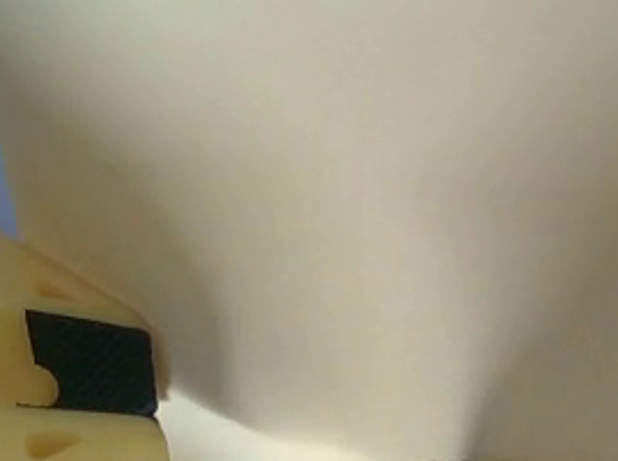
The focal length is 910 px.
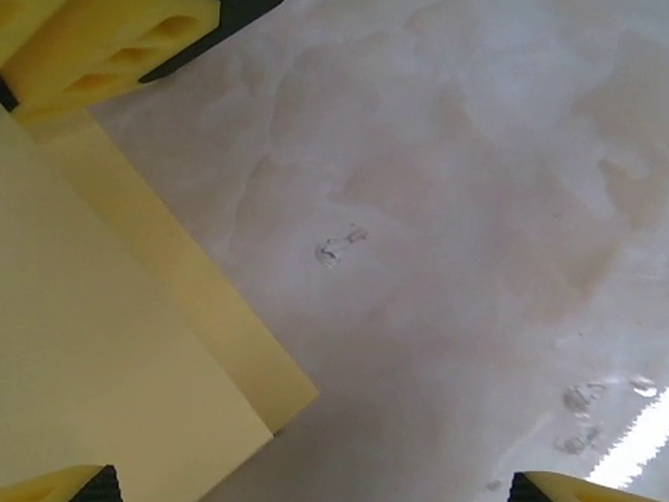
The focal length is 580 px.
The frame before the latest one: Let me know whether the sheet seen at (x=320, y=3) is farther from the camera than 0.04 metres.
yes
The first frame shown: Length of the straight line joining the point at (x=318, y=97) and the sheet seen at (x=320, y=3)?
about 0.010 metres
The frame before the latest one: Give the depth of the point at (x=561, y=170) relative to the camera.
about 0.079 metres
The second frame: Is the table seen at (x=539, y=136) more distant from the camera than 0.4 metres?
no
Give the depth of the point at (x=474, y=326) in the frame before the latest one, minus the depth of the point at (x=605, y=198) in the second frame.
-0.062 metres
